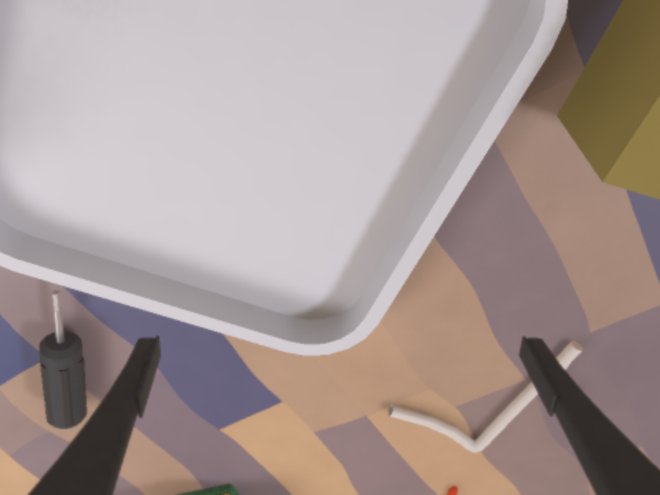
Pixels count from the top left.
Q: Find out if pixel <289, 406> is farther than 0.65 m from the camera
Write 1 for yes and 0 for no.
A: 0
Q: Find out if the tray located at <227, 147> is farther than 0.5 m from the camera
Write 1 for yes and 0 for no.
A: 0
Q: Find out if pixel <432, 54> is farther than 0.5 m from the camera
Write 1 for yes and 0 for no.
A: 0
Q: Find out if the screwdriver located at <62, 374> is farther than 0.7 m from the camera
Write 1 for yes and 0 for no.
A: 0
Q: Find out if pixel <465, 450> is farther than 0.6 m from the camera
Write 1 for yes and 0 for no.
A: 0
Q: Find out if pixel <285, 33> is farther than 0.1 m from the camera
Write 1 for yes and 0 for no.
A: 1
